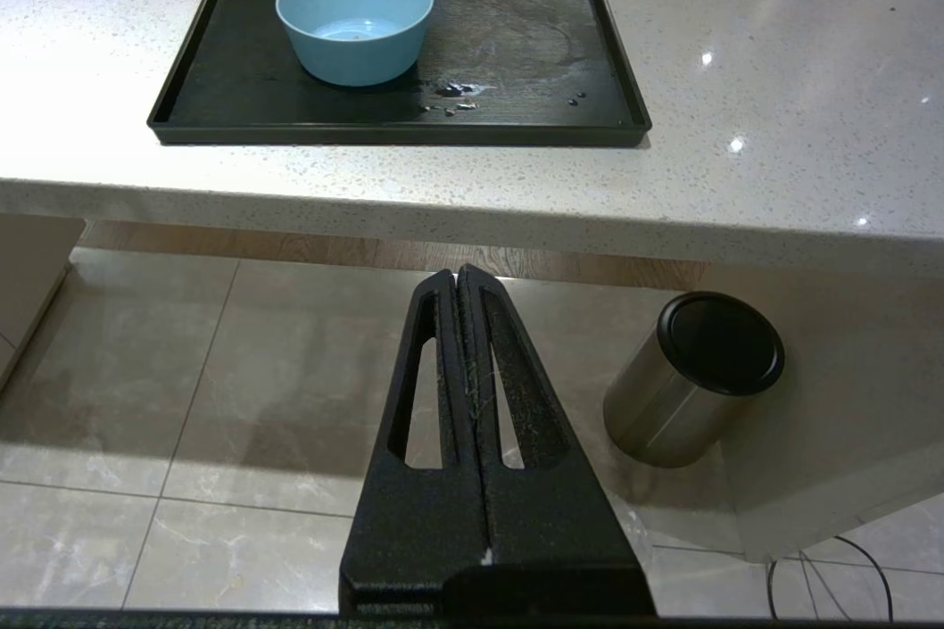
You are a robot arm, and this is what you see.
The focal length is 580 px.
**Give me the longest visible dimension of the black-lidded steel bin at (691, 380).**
36.8 centimeters

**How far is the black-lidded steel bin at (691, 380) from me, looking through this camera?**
92.6 centimeters

